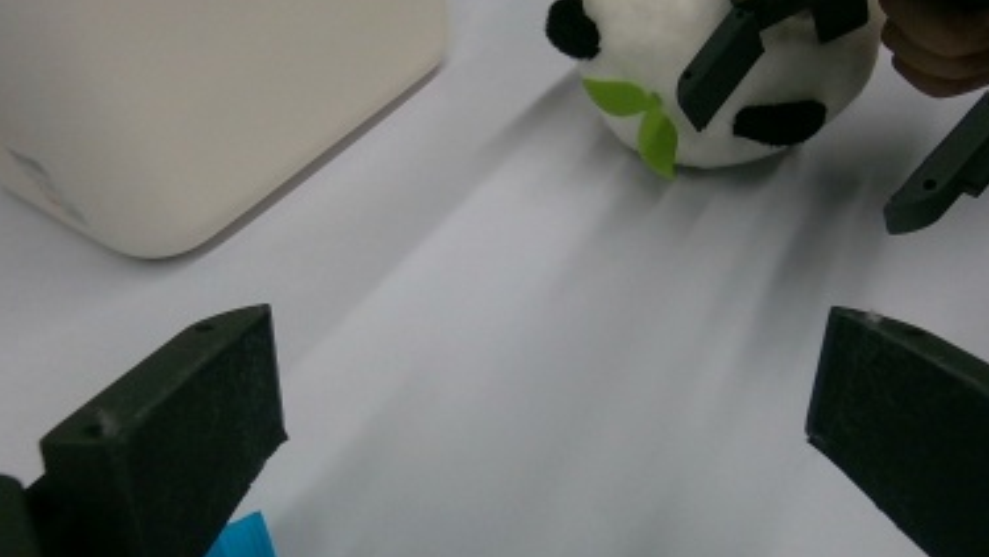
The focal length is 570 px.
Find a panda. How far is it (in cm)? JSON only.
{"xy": [634, 25], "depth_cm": 24.2}
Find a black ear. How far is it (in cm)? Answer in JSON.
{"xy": [573, 30], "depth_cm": 25.5}
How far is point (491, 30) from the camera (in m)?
0.415
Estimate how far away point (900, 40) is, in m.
0.232
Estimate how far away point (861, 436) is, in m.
0.085
